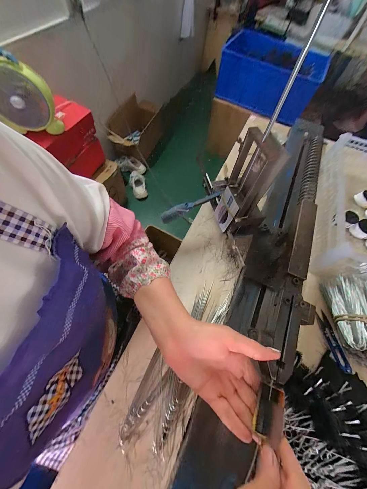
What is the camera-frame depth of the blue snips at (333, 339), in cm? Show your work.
Edges: (317, 312), (346, 373)
Actual span across the line of sight ≈ 14.0 cm
Apparent span = √((346 - 317)² + (373 - 312)²) = 68 px
Focal length ≈ 190 px
Distance = focal length × actual span / apparent span = 190 × 14.0 / 68 = 39.1 cm
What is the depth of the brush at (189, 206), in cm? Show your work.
Edges: (161, 218), (221, 192)
Actual span across the line of sight ≈ 15.1 cm
Apparent span = √((221 - 161)² + (218 - 192)²) = 65 px
Distance = focal length × actual span / apparent span = 190 × 15.1 / 65 = 44.1 cm
